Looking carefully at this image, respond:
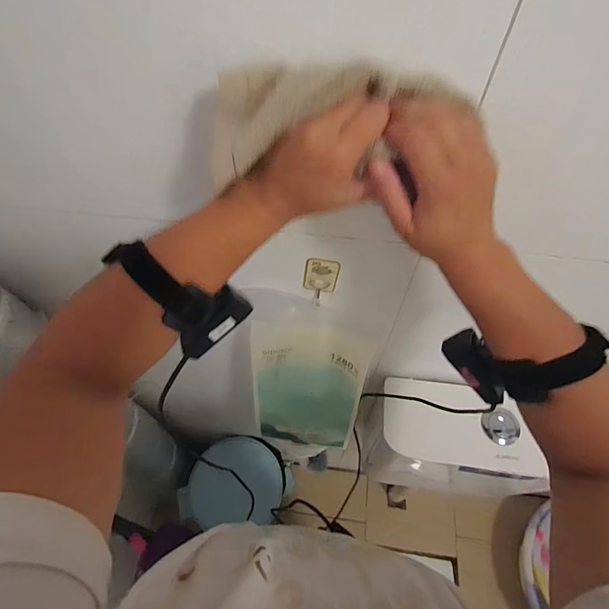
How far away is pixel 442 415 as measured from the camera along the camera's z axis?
23.31 inches

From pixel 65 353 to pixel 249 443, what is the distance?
885 millimetres

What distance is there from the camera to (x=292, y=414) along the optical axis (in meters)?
0.65

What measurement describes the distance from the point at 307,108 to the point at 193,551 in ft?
1.08

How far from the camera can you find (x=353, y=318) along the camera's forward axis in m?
0.49

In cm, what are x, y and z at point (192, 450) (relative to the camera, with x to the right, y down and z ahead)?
(-29.9, 39.0, 102.6)

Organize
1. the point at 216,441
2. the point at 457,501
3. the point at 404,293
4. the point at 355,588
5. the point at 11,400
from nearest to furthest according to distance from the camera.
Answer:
the point at 11,400 < the point at 355,588 < the point at 404,293 < the point at 216,441 < the point at 457,501

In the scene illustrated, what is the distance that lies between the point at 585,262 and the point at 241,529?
0.76 meters

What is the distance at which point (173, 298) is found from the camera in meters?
0.27

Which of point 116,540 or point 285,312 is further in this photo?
point 116,540

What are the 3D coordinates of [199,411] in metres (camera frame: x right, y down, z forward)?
(-0.273, 0.277, 1.002)

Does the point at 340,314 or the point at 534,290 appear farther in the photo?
the point at 340,314

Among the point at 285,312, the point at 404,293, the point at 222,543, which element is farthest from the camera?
the point at 285,312

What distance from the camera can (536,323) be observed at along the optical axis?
0.29 meters

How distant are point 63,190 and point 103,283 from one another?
0.814ft

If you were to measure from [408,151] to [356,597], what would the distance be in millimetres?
304

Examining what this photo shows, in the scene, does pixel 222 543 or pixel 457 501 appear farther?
pixel 457 501

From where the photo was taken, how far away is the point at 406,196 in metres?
0.26

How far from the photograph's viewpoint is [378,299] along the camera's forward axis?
46.2 centimetres

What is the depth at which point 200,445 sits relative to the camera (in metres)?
1.03

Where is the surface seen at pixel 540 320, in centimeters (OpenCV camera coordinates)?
(17.5, 1.2, 28.7)

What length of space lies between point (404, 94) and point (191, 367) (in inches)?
33.29

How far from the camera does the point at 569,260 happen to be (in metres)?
0.76
